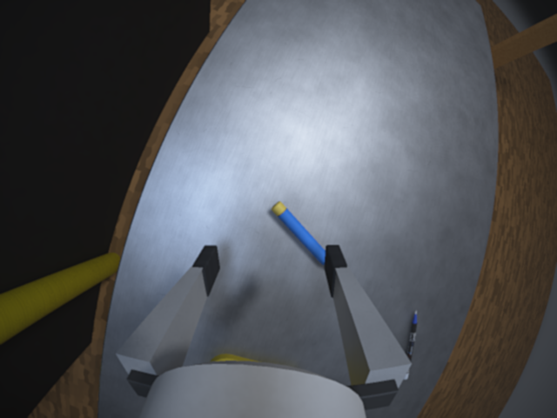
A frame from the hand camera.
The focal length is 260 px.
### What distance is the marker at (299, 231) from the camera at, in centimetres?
25.0 centimetres

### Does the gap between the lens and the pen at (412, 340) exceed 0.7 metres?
no

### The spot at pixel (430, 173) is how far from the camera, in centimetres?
31.0 centimetres

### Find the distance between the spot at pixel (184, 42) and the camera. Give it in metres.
0.855 metres

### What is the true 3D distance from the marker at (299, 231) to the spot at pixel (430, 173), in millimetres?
212 millimetres

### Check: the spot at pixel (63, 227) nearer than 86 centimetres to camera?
yes

